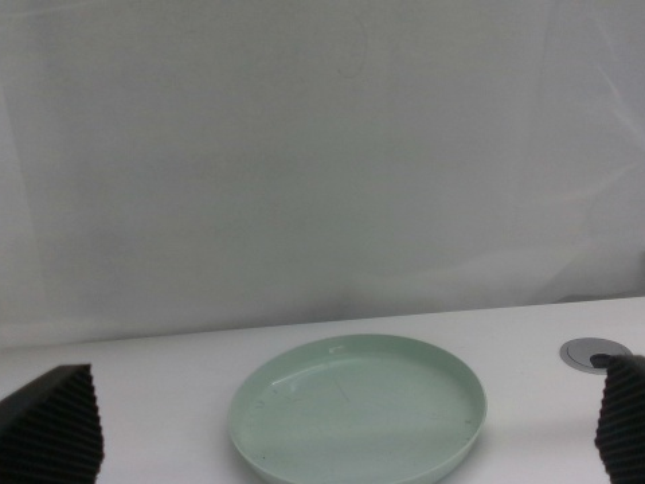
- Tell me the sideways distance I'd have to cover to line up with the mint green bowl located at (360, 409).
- 1.8 centimeters to the right.
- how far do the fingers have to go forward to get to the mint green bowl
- About 28.7 centimeters.
